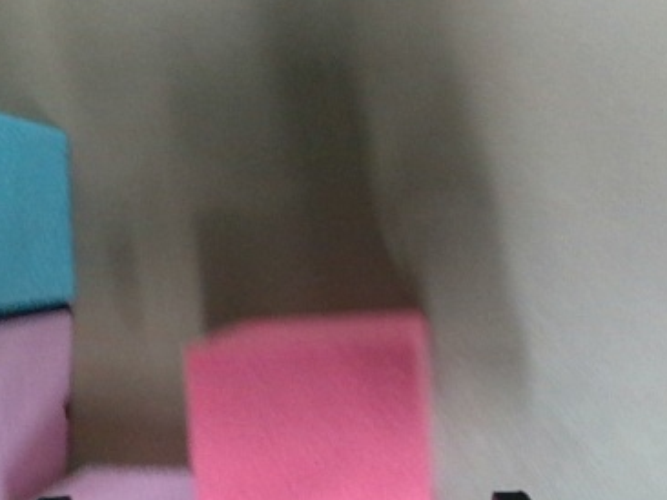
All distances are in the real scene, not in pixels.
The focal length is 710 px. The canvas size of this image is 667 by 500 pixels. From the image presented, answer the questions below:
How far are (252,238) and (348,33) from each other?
7.5cm

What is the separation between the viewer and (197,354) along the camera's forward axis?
18.0cm

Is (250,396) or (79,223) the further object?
(79,223)

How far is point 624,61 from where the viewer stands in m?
0.219

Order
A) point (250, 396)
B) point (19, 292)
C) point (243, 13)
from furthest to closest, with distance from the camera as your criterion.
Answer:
point (243, 13), point (19, 292), point (250, 396)

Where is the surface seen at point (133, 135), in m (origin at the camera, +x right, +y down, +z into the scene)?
(-0.070, -0.040, 0.246)

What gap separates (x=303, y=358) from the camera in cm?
17.4

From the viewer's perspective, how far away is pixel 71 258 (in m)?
0.246

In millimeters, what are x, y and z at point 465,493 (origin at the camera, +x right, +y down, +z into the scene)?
(42, 78, 226)

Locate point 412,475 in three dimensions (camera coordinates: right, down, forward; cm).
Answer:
(1.9, 5.4, 16.8)

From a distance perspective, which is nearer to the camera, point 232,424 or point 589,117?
point 232,424

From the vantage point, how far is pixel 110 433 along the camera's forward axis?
0.246 m

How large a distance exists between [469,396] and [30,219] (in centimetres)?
15.1

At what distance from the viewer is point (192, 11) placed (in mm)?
243

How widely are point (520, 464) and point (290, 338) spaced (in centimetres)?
9.3

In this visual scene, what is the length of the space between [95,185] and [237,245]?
57 millimetres

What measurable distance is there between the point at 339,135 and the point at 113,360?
0.110 meters

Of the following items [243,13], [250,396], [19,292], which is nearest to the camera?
[250,396]

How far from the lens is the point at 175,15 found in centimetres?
24.4

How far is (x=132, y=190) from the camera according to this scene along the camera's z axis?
0.808 feet

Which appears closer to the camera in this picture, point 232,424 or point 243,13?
point 232,424

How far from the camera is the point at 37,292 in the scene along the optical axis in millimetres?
224

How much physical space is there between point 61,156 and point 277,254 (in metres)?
0.085
